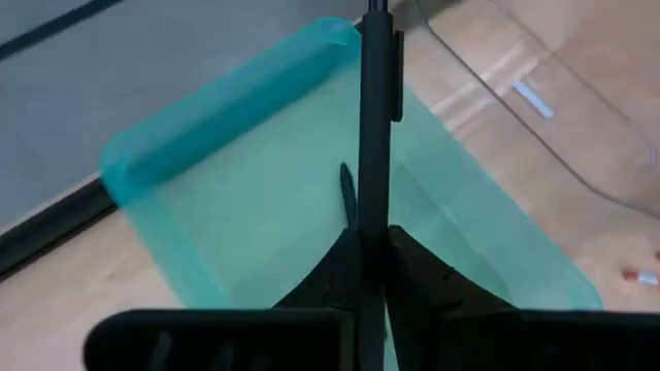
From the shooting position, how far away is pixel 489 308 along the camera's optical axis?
59mm

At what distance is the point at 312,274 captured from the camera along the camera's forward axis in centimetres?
7.4

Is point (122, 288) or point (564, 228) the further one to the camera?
point (564, 228)

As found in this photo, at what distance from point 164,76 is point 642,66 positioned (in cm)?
43.6

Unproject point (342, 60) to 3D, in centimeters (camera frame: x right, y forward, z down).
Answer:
(0.8, 25.8, -10.0)

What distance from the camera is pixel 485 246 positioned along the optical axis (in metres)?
0.252

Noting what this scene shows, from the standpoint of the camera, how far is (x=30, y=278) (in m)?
0.220

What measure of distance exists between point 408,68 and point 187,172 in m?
0.204

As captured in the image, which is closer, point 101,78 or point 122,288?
point 122,288

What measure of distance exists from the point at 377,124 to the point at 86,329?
23.6cm

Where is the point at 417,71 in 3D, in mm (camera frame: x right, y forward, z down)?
(74, 293, -103)

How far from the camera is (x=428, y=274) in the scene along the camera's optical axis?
0.240 feet

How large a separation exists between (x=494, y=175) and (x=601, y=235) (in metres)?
0.095

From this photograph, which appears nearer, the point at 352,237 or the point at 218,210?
the point at 352,237

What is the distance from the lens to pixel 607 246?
0.852ft

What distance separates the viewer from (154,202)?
24.0 cm

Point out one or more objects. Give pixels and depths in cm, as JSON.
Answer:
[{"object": "shaft", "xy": [373, 232], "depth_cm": 9.8}, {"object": "black pen", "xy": [375, 123], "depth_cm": 10.0}]

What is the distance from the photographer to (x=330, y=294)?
6.5 centimetres
